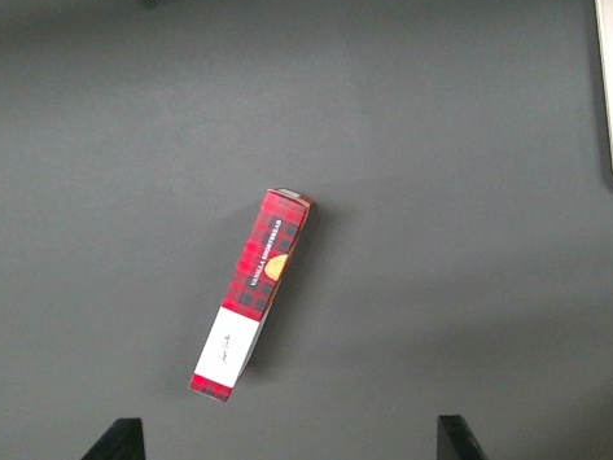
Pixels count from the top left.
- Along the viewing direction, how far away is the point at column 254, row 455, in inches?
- Looks like 23.0 inches.
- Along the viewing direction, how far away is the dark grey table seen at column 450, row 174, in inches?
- Looks like 21.1 inches.
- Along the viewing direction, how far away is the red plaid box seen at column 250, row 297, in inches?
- Looks like 18.8 inches.
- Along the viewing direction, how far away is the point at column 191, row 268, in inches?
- Looks like 22.2 inches.
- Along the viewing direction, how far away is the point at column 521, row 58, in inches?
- Looks like 20.5 inches.
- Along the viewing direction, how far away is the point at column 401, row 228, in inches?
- Looks like 21.5 inches.
